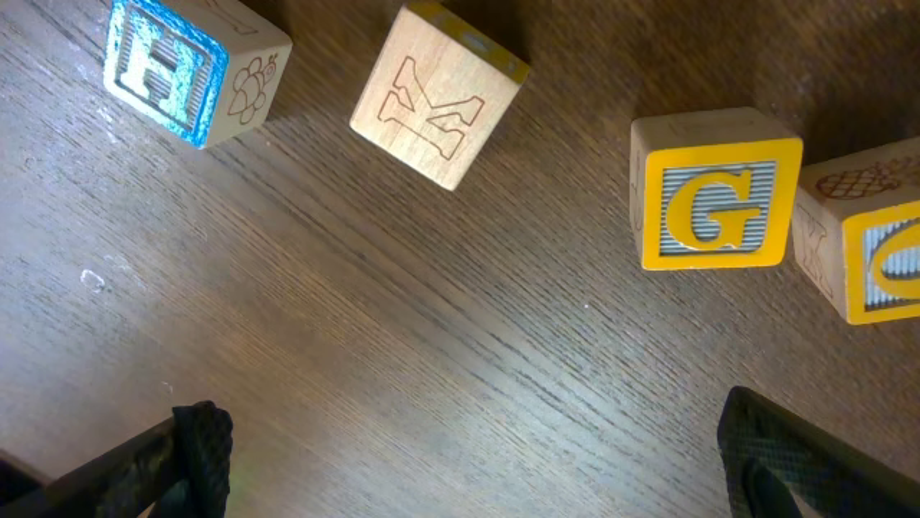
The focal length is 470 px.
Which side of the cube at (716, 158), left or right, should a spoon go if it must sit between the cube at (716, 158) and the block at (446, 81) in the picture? Left.
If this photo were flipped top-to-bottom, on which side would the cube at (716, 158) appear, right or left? Right.
